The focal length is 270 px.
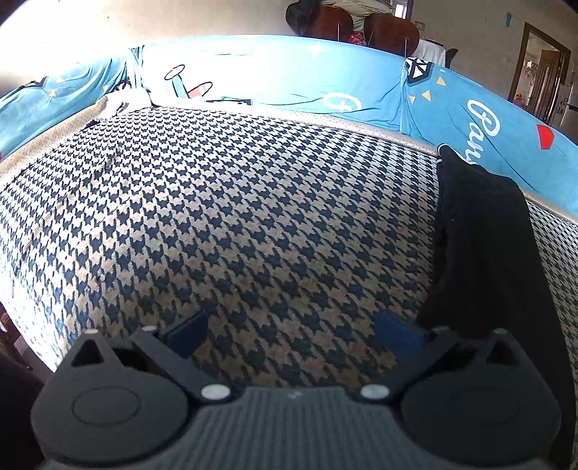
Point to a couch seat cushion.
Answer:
(231,216)

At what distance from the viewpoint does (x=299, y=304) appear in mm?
200

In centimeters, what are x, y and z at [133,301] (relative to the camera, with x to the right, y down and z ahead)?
(-12.9, 4.1, 18.4)

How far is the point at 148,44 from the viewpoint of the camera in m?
0.483

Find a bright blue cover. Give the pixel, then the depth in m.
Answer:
[289, 72], 0.460 m

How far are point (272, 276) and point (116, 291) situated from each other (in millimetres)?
135

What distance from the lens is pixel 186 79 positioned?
514 mm

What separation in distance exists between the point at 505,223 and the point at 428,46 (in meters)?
1.866

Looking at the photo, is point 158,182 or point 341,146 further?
point 341,146

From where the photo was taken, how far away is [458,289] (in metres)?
0.205

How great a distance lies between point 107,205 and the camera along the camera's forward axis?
258mm

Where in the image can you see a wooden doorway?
(542, 68)

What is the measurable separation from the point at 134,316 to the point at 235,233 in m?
0.120

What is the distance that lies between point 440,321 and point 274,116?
0.457 meters

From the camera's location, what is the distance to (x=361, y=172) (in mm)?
347

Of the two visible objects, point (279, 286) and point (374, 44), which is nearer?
point (279, 286)

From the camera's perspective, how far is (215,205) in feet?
0.914

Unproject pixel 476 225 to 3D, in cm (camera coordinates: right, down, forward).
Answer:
(20.7, -2.8, 25.6)

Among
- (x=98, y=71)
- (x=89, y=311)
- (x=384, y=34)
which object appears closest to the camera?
(x=89, y=311)

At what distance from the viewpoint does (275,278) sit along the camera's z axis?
0.216 metres
